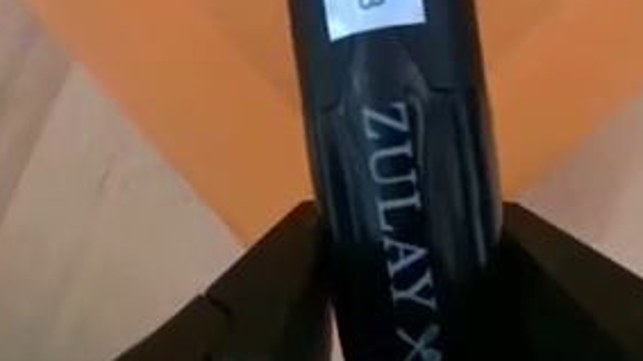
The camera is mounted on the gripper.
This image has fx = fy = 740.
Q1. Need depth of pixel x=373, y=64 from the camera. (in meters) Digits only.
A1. 0.078

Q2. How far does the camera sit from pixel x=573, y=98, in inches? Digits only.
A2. 6.5

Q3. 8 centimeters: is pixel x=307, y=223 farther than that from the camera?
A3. yes

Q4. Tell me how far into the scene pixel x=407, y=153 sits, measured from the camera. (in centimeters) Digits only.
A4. 7.9

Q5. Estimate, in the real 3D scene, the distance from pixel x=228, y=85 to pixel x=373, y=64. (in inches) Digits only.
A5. 3.7

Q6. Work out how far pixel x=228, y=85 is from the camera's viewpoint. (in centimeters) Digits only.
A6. 16.8

